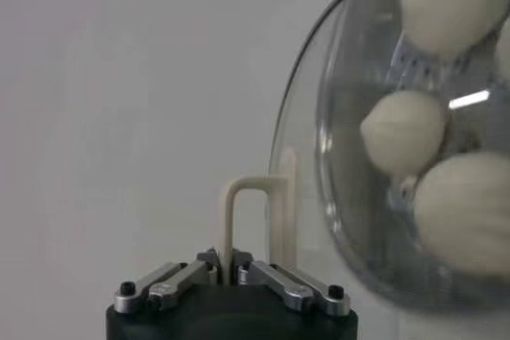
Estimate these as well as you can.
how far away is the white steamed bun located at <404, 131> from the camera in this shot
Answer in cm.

25.4

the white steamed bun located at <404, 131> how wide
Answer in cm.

6.3

